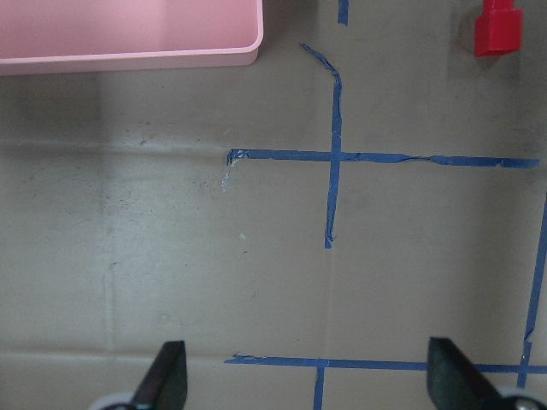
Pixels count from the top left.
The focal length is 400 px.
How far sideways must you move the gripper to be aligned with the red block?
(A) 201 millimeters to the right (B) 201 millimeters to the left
(A) 201 millimeters to the right
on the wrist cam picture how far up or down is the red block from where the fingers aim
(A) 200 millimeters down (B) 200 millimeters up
(B) 200 millimeters up
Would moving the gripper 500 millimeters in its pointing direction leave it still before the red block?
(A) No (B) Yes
(A) No
